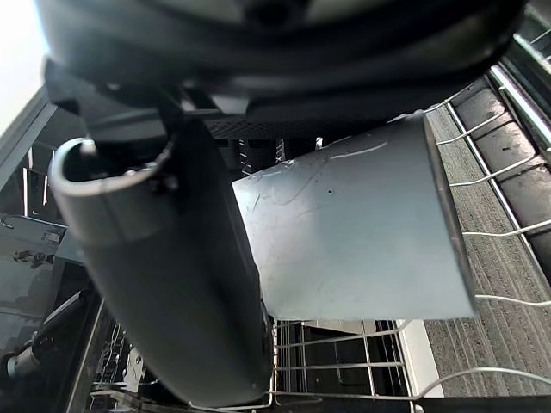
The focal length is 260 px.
<question>What's the distance from my viewpoint to the point at (162, 361)?
a: 3 cm
b: 6 cm</question>
<answer>b</answer>
<question>Please tell me the depth of the point at (145, 307) as seen from the camera.
a: 11 cm
b: 8 cm
c: 5 cm</question>
<answer>c</answer>
<question>Tell me the distance from the camera to the point at (450, 363).
a: 53 cm
b: 28 cm</question>
<answer>a</answer>
